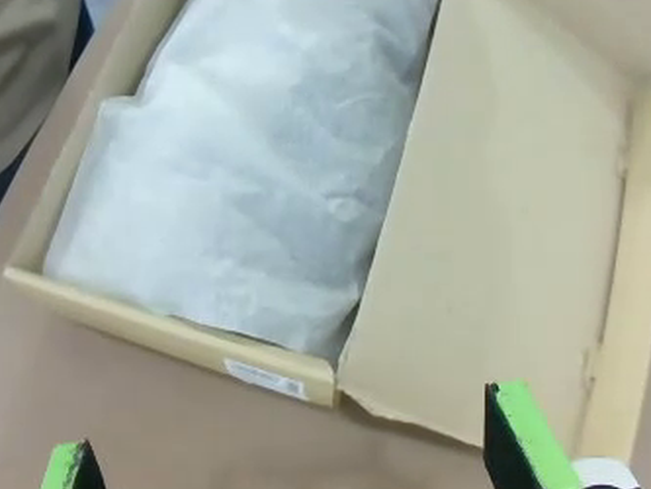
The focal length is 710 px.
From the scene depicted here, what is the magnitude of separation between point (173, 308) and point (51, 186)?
11.4cm

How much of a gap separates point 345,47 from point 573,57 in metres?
0.213

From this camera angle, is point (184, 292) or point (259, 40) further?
point (259, 40)

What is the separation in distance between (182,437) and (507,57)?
35.6 centimetres

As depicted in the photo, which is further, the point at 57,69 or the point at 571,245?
the point at 57,69

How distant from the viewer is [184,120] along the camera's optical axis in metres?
0.432

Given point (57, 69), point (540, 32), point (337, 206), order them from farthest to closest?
point (57, 69)
point (540, 32)
point (337, 206)

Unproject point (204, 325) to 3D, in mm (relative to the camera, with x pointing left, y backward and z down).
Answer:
(67, -393, 46)

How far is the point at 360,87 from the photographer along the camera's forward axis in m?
0.476

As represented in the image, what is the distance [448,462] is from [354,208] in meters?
0.193

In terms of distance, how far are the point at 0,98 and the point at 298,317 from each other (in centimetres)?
42.0

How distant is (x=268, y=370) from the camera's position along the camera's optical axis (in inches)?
15.27

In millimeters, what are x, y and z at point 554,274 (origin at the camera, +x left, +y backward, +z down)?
(-166, -497, 23)

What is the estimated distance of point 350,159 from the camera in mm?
453

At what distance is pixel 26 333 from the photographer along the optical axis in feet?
1.683

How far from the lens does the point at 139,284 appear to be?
0.395 m

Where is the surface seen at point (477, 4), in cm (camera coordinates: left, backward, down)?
(-11.1, -47.5, -16.6)

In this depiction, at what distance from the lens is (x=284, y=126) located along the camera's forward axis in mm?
434

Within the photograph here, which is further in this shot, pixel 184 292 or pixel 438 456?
pixel 438 456

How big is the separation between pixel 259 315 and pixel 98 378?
180 millimetres

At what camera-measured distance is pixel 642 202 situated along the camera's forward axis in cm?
52.2

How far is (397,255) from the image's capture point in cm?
40.6

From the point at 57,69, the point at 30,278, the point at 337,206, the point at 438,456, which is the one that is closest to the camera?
the point at 30,278
